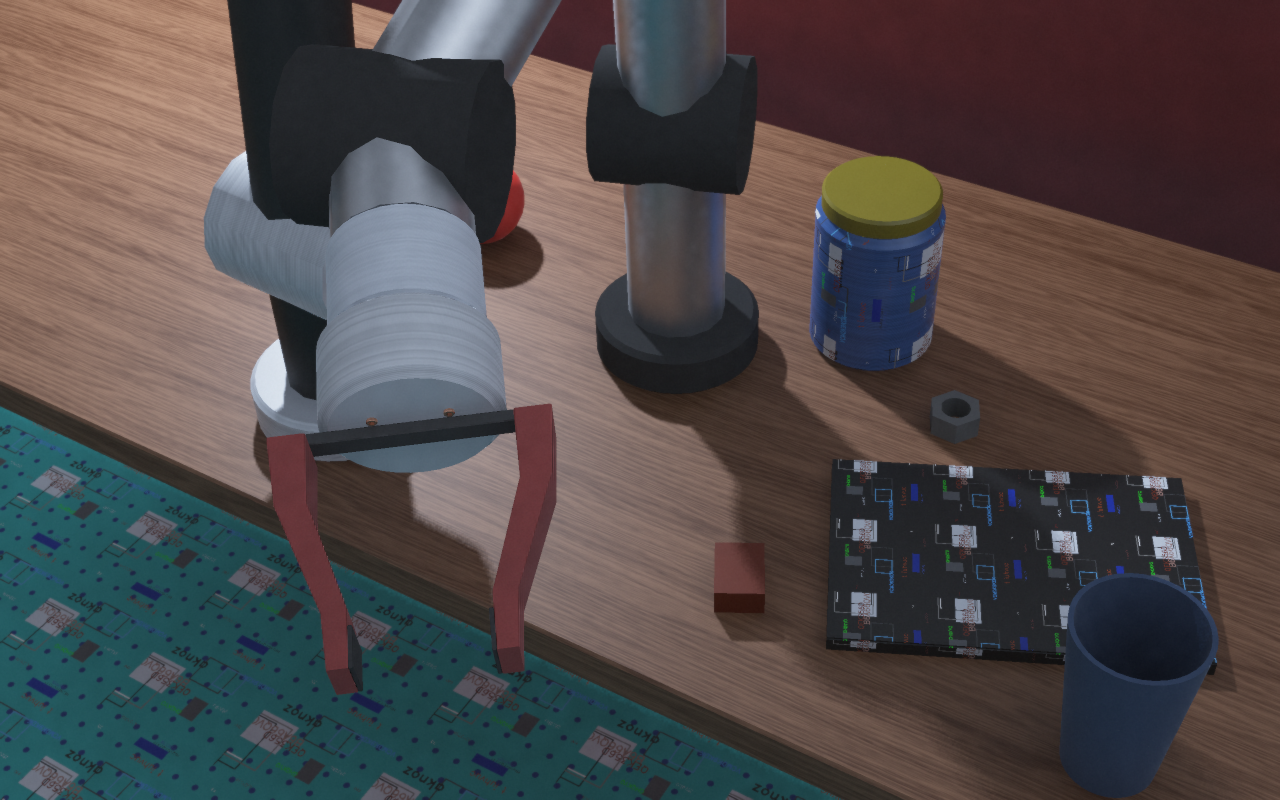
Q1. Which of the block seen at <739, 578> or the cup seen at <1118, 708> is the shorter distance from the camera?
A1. The cup

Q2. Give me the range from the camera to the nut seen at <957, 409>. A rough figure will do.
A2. About 114 cm

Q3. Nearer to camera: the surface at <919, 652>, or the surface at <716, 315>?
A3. The surface at <919, 652>

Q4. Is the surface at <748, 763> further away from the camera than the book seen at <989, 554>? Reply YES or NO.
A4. YES

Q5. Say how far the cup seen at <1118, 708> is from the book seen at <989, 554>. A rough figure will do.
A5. About 20 cm

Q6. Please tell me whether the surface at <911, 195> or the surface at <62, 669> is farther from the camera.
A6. The surface at <62, 669>

